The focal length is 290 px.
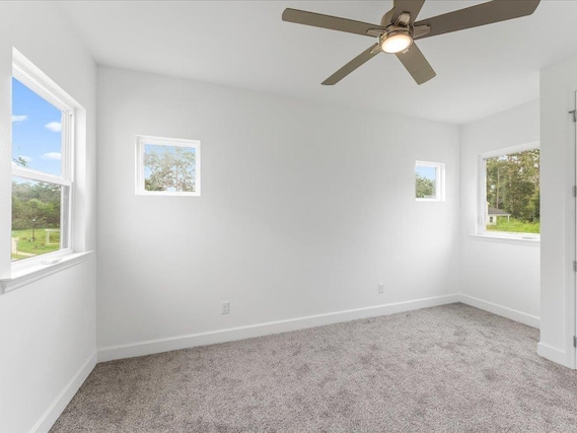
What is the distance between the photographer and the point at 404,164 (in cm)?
386

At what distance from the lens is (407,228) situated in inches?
153

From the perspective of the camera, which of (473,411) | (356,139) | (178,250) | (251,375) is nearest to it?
(473,411)

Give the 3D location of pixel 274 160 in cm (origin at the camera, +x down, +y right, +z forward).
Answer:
(-62, -15, 322)

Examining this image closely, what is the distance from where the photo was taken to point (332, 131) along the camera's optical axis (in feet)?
11.4

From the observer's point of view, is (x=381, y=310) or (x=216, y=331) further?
(x=381, y=310)

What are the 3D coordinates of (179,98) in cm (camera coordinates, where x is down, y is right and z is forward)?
(-115, -105, 286)

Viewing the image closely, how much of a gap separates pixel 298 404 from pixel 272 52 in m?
2.69

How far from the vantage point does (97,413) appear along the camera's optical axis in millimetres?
1967

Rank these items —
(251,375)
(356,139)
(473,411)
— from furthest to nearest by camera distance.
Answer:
(356,139), (251,375), (473,411)

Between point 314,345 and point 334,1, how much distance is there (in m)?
2.86

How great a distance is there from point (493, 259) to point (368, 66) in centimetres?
302

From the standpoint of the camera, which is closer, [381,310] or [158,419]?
[158,419]

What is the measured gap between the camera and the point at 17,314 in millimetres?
1542

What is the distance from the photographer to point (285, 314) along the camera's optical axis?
129 inches

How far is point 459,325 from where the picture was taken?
3312 millimetres

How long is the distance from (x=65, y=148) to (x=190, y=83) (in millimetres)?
1243

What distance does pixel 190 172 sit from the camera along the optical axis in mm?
3005

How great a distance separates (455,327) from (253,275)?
7.98ft

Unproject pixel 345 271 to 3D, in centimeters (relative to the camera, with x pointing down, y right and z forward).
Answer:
(69, 72, 355)

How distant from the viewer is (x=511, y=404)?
6.27ft

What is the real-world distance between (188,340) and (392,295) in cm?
257

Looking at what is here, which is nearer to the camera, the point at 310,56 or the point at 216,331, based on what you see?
the point at 310,56
